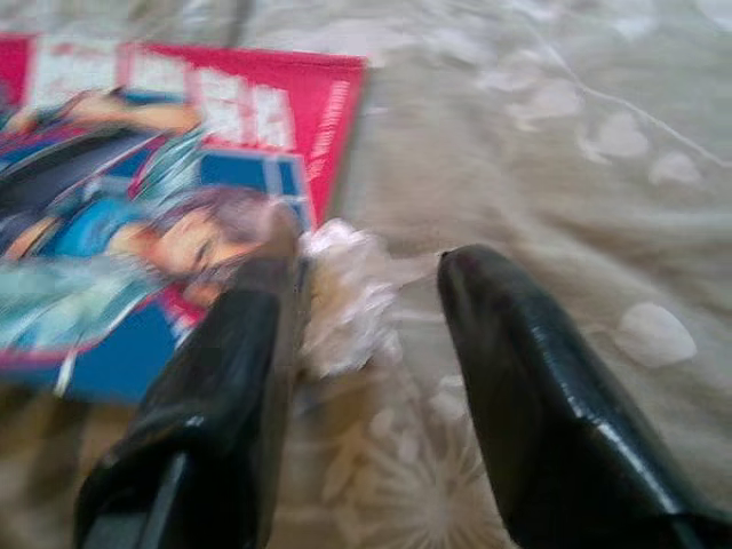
Q1. How much more distant from the viewpoint is the point at x=359, y=80 than the small crumpled white scrap at x=342, y=293? Reply in plain English.
A1. About 47 millimeters.

Q2. Length of the straight line joining the small crumpled white scrap at x=342, y=293 and the point at x=254, y=244? Reply in plain English.
A2. I get 39 millimeters.

Q3. Which one is deeper in the image, the point at x=254, y=244 or the point at x=57, y=89? Reply in plain English.
A3. The point at x=57, y=89 is the more distant one.

Q4. How far away from the viewer does the point at x=487, y=34 sit? Reply in plain English.
A4. 204 millimeters or so.

Q5. Checking: how far is the point at x=227, y=42 from my camera right now? Reply in plain English.
A5. About 215 millimeters from the camera.

Q6. Camera-wise, the point at x=209, y=220 or the point at x=533, y=98, which is closer? Reply in plain English.
A6. Pretty sure it's the point at x=209, y=220.

